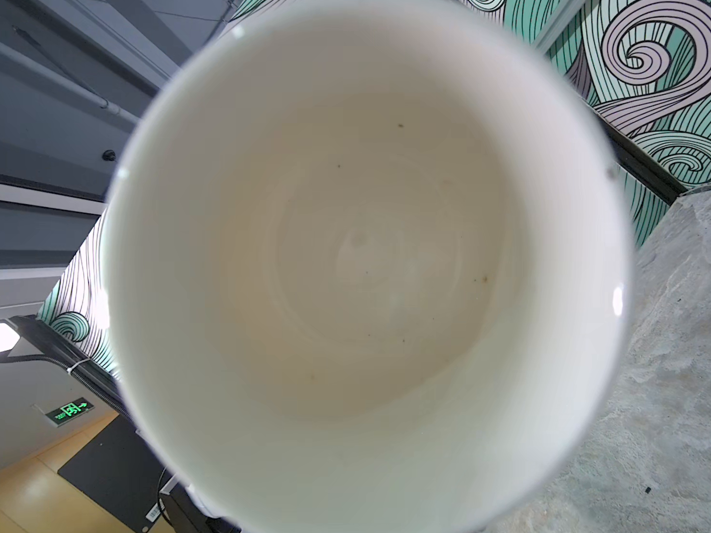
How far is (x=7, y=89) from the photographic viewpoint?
7.169 ft

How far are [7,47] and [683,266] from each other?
121.08 inches

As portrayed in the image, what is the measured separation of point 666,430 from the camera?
1.153ft

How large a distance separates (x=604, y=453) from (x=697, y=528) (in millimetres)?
129

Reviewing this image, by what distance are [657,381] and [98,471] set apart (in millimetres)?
1079

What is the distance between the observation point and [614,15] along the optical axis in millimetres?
453

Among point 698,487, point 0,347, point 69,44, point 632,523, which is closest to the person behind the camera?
point 698,487

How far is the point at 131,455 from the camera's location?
0.805 metres

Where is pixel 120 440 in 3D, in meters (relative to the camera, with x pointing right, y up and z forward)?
(-0.539, -0.377, 0.810)

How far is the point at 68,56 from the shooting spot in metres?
2.286

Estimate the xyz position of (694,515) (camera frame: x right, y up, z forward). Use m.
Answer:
(0.332, -0.230, 0.284)

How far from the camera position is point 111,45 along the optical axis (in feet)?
7.301

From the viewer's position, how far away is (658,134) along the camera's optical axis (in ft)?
1.800

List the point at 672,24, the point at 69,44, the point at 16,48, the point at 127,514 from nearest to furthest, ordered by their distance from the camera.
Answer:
the point at 672,24 → the point at 127,514 → the point at 16,48 → the point at 69,44

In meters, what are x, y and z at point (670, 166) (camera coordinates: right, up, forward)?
(0.620, 0.186, 0.579)

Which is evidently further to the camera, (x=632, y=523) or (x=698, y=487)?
(x=632, y=523)

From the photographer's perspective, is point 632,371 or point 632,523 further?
point 632,371

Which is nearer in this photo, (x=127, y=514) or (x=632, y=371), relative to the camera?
(x=632, y=371)

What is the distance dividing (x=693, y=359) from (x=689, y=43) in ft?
1.334

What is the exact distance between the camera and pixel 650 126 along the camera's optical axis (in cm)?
54.7

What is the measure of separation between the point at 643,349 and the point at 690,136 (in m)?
0.366

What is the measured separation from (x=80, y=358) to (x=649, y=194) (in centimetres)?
125.8

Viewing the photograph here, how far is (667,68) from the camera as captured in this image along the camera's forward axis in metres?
0.453
